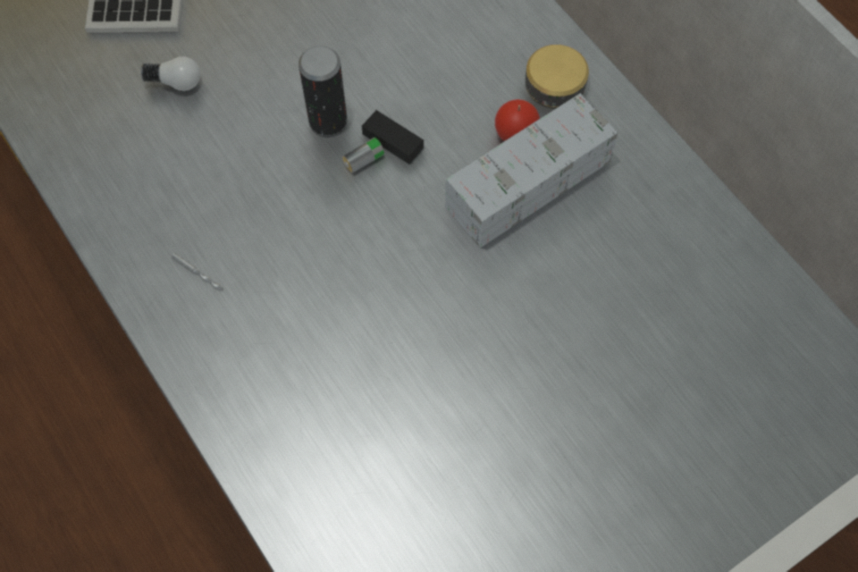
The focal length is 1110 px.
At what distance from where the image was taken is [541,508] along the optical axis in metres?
1.288

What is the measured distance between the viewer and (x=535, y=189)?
139.6 cm

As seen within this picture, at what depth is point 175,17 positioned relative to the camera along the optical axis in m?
1.573

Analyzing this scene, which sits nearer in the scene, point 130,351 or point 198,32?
point 198,32

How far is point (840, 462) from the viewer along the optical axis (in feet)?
4.299

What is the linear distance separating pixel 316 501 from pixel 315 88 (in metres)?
0.512

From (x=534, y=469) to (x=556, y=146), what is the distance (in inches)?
16.10

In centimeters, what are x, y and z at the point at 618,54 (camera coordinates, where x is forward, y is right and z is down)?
(187.8, 31.9, -39.1)

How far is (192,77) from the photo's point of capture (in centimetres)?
150.7

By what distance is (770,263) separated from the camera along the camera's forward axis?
1.422m

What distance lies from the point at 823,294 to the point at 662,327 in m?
0.212

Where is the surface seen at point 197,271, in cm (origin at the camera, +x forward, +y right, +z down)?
(141.2, -29.3, -1.9)

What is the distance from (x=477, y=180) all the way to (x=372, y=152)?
0.161 m

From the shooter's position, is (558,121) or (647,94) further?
(647,94)

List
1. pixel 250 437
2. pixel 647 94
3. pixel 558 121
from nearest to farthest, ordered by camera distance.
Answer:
pixel 250 437
pixel 558 121
pixel 647 94

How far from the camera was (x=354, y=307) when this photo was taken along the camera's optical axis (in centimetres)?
139.7

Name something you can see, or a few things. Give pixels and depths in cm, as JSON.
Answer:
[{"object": "bulb", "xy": [172, 72], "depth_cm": 150.1}]

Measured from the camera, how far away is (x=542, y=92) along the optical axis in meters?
1.498
